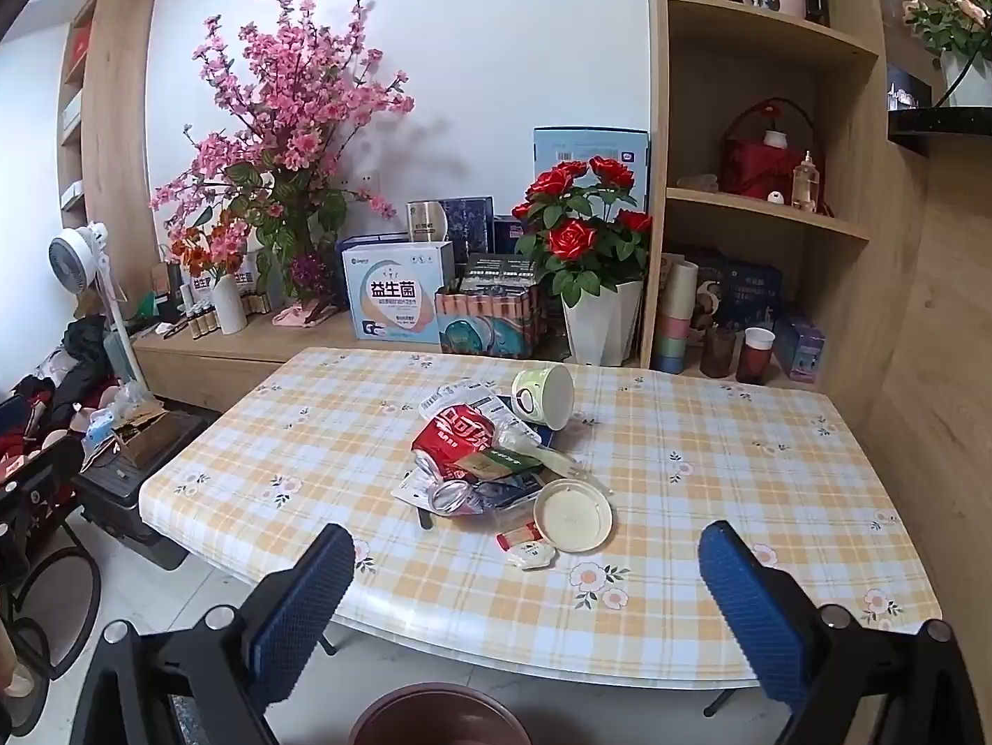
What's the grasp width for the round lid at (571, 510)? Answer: 9.5 centimeters
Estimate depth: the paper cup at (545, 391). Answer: 54.1 centimeters
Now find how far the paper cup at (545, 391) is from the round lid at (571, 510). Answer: 15.2 centimeters
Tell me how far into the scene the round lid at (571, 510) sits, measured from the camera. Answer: 51.0 centimeters
